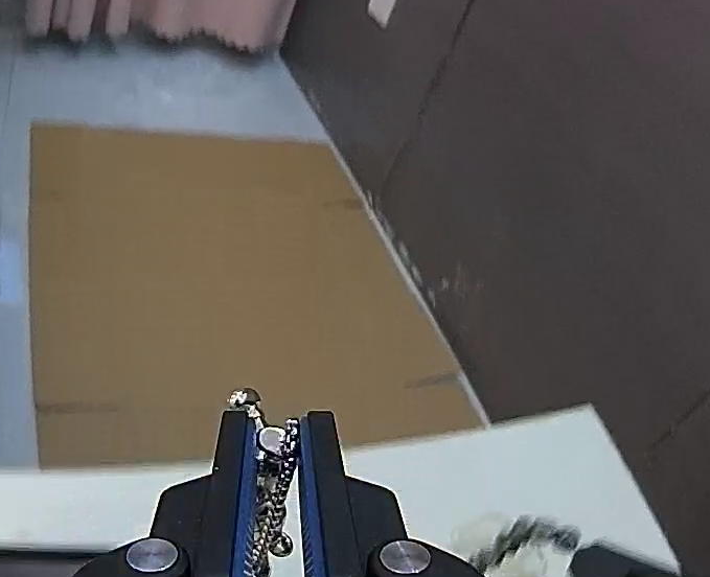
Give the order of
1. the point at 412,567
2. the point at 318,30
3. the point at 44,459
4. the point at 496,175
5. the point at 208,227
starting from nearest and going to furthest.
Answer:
the point at 412,567 < the point at 44,459 < the point at 496,175 < the point at 208,227 < the point at 318,30

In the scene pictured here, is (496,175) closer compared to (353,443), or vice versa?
(353,443)

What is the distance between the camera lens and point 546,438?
0.41 m

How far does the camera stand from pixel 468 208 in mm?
1071

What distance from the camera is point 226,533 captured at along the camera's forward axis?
0.08 metres

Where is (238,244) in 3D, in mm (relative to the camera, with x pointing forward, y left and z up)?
(1108, 201, 77)

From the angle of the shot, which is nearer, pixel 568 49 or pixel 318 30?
pixel 568 49

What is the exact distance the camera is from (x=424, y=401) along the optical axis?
996mm

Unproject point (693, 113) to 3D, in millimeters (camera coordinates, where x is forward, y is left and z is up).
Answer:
(693, -422, 207)

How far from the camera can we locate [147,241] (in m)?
1.03

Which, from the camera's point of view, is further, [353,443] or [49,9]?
[49,9]

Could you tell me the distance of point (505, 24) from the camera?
3.171 feet

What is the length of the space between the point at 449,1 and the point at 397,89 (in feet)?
0.71

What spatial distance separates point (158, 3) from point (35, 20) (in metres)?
0.31

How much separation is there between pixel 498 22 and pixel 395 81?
304 mm

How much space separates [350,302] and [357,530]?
1.01 metres

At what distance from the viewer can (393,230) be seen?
125.9 cm

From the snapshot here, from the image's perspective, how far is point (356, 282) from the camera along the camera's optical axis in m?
1.15

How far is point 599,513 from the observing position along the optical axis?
0.38 meters

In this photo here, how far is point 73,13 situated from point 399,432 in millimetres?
1157

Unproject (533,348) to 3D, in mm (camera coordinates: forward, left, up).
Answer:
(942, -270, -91)

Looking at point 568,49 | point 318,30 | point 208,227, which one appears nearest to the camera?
point 568,49

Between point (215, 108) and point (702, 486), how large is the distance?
4.010 ft
